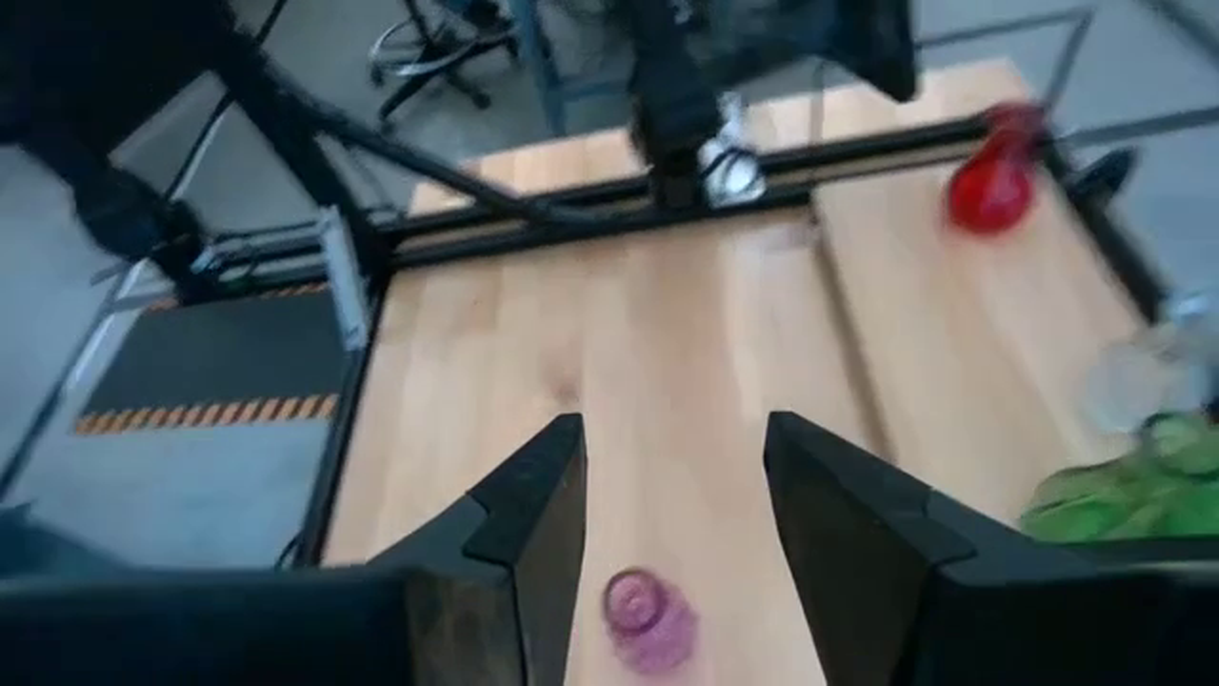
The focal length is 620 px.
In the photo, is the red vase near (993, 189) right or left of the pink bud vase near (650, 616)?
Right
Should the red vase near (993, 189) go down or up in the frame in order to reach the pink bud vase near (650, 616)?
Down
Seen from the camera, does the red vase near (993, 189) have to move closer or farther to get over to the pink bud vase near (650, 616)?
Closer
